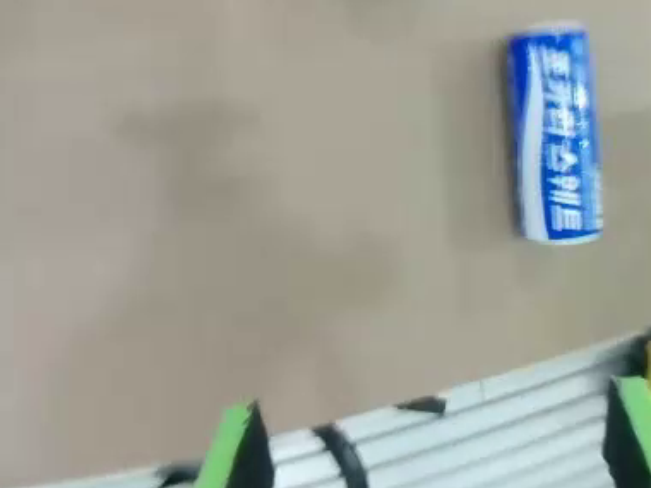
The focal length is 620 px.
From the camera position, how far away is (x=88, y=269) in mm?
343

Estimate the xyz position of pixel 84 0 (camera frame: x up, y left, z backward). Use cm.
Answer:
(13.8, 14.1, -32.2)

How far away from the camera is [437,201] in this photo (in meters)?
0.382

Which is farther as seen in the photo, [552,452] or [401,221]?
[552,452]

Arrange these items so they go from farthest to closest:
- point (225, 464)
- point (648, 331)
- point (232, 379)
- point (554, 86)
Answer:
point (648, 331) → point (232, 379) → point (554, 86) → point (225, 464)

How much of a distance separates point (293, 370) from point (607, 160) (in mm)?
260

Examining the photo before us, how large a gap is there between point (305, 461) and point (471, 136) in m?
0.323

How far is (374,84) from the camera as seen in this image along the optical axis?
365mm

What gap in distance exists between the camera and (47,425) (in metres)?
0.347

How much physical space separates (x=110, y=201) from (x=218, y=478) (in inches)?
9.94

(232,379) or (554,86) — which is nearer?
(554,86)

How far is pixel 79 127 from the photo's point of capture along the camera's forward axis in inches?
13.05

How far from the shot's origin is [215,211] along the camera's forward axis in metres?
0.355

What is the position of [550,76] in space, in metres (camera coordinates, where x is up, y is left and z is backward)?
(0.099, -0.130, -0.338)

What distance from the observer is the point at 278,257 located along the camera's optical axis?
1.199 ft

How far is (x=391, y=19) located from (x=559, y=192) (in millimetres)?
146

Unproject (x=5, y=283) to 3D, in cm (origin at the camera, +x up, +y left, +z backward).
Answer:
(-2.3, 18.9, -33.3)

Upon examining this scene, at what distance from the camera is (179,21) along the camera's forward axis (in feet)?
1.100

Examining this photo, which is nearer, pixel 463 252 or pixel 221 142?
pixel 221 142

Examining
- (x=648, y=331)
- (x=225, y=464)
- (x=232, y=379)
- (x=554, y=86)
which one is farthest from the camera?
(x=648, y=331)

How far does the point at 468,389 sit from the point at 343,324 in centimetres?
22.9

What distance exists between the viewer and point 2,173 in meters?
0.325

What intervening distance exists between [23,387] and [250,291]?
0.154 meters
